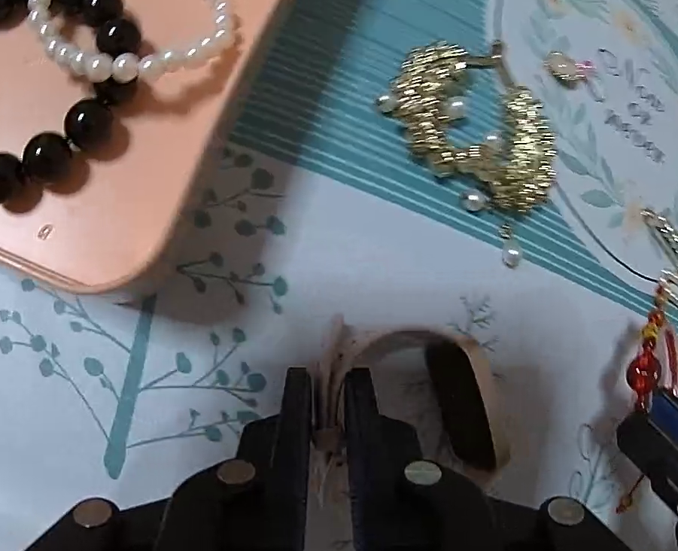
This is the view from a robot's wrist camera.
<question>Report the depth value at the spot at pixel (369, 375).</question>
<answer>0.124 meters</answer>
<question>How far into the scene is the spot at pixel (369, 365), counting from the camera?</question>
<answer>0.143 meters</answer>
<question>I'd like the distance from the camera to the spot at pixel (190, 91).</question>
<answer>0.133 meters</answer>
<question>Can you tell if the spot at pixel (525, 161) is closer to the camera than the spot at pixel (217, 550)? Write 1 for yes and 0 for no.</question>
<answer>0</answer>
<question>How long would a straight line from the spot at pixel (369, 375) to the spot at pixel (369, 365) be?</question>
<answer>0.020 meters</answer>
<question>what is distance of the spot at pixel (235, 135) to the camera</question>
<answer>0.139 meters</answer>
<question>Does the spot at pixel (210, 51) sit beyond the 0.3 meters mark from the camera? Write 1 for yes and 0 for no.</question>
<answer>0</answer>
